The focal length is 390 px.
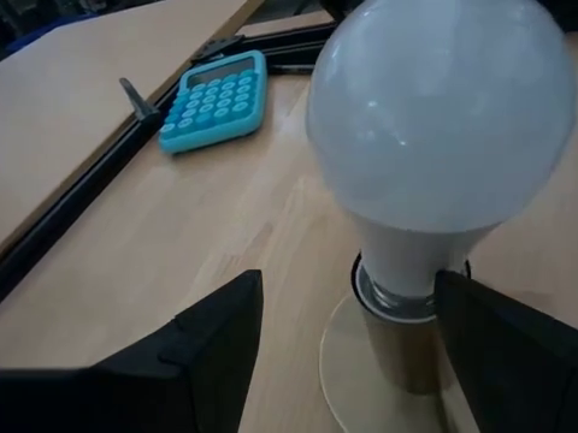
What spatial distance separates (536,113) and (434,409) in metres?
0.142

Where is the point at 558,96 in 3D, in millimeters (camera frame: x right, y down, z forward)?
(48, -21, 66)

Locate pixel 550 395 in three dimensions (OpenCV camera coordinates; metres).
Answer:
(0.042, 0.029, 0.060)

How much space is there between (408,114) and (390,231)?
25 mm

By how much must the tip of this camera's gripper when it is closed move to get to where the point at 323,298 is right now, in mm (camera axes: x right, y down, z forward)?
(3, 27, 115)

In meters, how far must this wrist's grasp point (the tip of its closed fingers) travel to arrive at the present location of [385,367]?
0.074

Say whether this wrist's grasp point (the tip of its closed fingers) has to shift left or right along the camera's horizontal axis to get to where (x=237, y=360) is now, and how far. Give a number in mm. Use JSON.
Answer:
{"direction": "left", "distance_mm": 28}

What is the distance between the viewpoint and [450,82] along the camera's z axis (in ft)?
0.216

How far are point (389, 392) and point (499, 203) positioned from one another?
132 millimetres

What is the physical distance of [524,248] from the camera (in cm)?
20.4

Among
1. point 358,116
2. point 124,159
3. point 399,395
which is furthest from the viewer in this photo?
point 124,159

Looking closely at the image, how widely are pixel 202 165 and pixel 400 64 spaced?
320 mm

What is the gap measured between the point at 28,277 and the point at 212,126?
0.202m

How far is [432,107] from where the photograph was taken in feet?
0.219

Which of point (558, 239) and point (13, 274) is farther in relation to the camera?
point (13, 274)

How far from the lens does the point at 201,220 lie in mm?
313

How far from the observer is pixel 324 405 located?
18.0cm

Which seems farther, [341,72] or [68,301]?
[68,301]

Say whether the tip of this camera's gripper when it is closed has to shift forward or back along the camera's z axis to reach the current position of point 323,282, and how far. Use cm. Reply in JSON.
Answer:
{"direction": "forward", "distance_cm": 12.3}

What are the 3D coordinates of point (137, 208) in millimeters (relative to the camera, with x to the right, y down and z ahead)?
(-133, -7, 354)

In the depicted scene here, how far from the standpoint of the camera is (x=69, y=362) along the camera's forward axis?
250 mm

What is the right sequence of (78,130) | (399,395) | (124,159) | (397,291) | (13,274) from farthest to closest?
(78,130) > (124,159) > (13,274) > (399,395) > (397,291)

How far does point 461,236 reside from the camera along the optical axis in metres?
0.077

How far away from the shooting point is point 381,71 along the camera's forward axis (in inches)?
2.77

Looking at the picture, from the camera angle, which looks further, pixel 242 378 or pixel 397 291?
pixel 397 291

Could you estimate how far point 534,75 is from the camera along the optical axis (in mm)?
65

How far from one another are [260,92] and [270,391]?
0.993ft
